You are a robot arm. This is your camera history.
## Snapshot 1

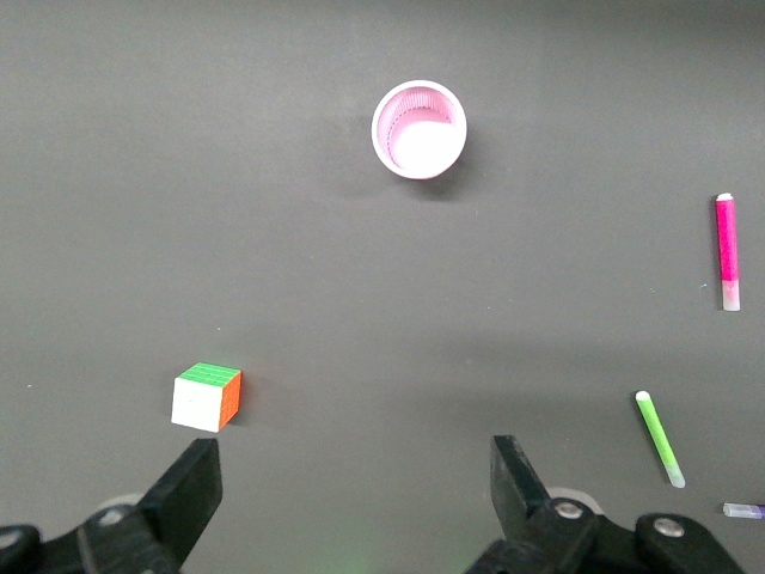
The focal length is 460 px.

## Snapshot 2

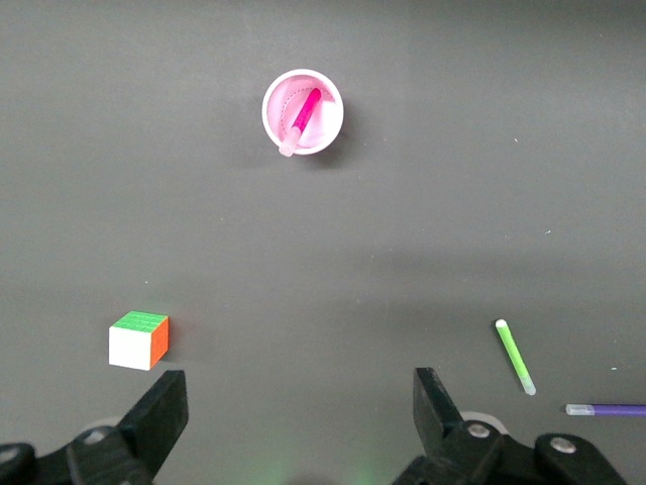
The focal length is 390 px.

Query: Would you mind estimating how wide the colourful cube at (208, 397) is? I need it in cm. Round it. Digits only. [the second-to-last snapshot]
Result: 8
